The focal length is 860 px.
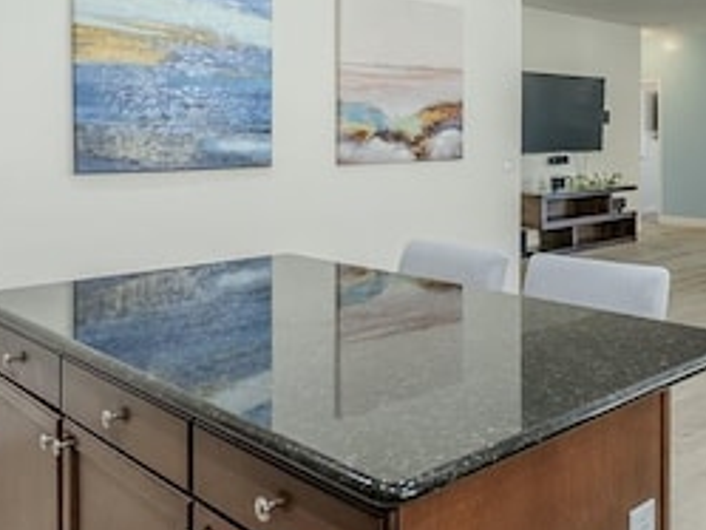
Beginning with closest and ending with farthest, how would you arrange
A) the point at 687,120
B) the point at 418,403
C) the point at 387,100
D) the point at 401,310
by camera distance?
1. the point at 418,403
2. the point at 401,310
3. the point at 387,100
4. the point at 687,120

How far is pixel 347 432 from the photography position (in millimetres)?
1212

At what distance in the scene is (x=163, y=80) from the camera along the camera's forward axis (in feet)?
12.5

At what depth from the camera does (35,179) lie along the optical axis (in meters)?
3.58

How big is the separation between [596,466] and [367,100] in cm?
345

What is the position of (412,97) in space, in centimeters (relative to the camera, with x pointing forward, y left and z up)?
(482, -35, 97)

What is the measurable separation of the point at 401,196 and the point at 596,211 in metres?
4.53

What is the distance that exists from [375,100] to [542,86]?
3539 mm

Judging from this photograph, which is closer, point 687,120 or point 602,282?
point 602,282

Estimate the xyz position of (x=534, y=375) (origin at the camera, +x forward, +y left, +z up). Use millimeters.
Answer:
(1428, -303, -176)

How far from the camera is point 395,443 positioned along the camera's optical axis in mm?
1163

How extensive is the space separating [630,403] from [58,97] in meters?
2.86

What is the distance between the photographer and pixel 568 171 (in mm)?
8781

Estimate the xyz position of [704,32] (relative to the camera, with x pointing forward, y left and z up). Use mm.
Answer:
(9975, -4405, 2895)

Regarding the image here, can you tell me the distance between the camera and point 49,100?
356cm

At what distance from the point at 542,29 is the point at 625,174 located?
212cm

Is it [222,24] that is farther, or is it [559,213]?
[559,213]

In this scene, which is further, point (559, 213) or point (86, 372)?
point (559, 213)

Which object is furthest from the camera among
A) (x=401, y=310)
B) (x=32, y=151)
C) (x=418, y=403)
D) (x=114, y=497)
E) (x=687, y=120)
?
(x=687, y=120)

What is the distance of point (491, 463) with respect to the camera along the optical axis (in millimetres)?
1139

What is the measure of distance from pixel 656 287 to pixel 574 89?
6468 millimetres

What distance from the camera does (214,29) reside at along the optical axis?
3912 mm

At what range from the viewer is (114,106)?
368 centimetres
